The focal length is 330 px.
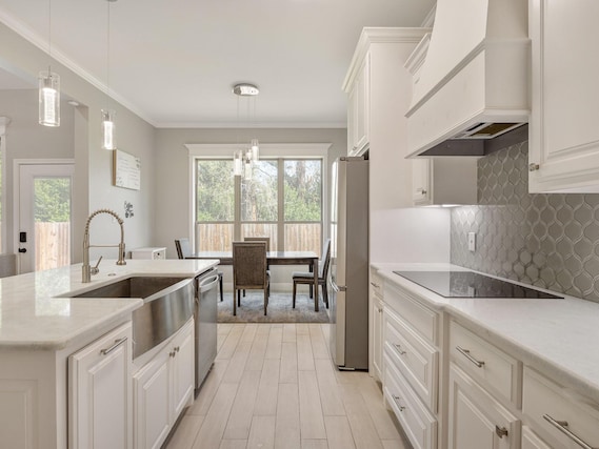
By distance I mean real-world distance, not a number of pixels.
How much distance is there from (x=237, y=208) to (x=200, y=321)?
11.9 feet

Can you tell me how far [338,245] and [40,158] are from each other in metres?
4.24

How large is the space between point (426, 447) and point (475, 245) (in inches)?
51.7

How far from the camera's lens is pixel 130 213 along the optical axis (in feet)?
15.8

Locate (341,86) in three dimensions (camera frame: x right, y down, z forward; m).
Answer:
(0.51, -1.69, 4.12)

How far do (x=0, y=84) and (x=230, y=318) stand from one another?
423cm

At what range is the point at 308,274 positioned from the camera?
4626 millimetres

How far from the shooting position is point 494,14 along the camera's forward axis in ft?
4.28

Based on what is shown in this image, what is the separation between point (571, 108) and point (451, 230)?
1673mm

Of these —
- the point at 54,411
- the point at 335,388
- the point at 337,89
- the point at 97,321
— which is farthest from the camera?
the point at 337,89

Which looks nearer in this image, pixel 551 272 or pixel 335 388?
pixel 551 272

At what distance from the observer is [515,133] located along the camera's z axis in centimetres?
185

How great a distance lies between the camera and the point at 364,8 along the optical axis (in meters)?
2.68

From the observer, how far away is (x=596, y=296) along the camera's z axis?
4.56 feet

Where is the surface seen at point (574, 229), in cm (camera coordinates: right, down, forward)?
(118, 2, 149)

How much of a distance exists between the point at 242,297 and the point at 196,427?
3.28 m

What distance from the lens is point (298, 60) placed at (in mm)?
3479

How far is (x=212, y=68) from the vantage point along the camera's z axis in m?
3.65

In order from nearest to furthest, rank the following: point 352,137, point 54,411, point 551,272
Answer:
1. point 54,411
2. point 551,272
3. point 352,137

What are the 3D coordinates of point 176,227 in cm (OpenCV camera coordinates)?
(-215, 5, 573)

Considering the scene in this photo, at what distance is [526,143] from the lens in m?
1.79

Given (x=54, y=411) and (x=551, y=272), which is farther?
(x=551, y=272)

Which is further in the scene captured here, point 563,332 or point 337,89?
point 337,89
